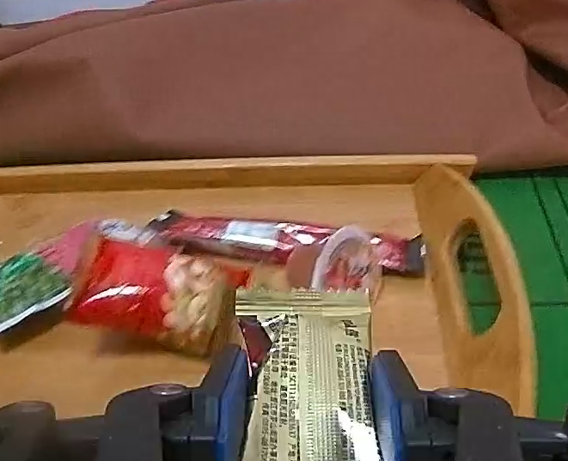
1. Of the two, the point at [259, 448] and the point at [363, 82], which is closest to the camera?
the point at [259, 448]
2. From the point at [265, 151], how far is the gold wrapper seen at [314, 397]?
0.314 meters
3. i need the depth for the gold wrapper seen at [314, 397]
0.135 meters
4. What is the depth value of the point at [448, 342]?
0.290 meters
5. Work out how far the point at [103, 342] is from the camera's viewpoint.
0.308 meters
6. what is distance of the point at [229, 124] to the camera
0.447 meters
7. Tell me how far into the scene the point at [265, 151] sits, measured from the camera.
0.436 meters
8. i need the depth for the point at [345, 356]
0.144 meters
